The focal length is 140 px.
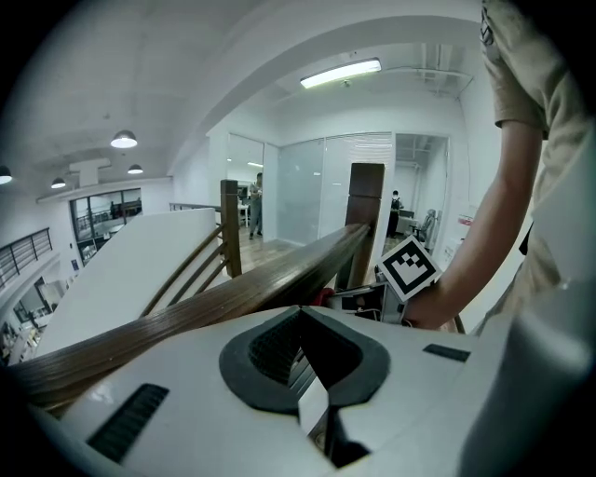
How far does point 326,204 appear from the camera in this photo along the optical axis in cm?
283.3

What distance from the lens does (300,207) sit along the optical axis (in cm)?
321.2

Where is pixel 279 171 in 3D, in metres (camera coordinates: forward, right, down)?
(3.328, -0.509, -1.666)

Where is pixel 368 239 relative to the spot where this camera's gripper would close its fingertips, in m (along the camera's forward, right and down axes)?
(0.523, 0.316, -0.045)

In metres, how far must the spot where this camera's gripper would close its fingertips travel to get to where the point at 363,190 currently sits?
0.617

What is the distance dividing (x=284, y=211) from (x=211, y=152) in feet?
6.750

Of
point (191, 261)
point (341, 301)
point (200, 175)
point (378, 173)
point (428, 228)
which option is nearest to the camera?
point (341, 301)

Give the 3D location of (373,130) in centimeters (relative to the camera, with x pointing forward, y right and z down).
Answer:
(197.1, 130.3, -190.2)

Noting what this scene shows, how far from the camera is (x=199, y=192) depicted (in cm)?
247.4

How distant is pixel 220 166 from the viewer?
7.203ft

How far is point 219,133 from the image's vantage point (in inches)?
77.79

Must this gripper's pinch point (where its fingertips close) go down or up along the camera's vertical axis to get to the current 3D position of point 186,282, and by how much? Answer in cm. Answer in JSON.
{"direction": "down", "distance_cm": 43.3}

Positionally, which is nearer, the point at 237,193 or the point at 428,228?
the point at 237,193

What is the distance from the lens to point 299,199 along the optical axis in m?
3.188

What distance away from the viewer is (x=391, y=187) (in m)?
2.055

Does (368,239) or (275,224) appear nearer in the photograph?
(368,239)

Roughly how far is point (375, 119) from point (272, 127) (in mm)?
2251

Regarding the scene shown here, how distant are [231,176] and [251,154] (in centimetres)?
69.6

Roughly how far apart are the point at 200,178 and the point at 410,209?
645.7 cm

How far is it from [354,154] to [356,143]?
201 mm

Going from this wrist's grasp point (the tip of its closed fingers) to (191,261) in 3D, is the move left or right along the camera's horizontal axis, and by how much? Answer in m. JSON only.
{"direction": "left", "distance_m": 1.154}

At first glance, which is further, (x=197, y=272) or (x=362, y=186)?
(x=197, y=272)

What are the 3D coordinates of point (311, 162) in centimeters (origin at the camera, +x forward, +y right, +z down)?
(280.8, 24.3, -162.5)

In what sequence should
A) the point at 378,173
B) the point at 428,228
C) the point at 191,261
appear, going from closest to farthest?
1. the point at 378,173
2. the point at 191,261
3. the point at 428,228

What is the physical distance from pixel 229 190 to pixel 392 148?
2569 millimetres

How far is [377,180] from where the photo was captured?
1.808 feet

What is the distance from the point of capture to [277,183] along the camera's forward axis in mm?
3441
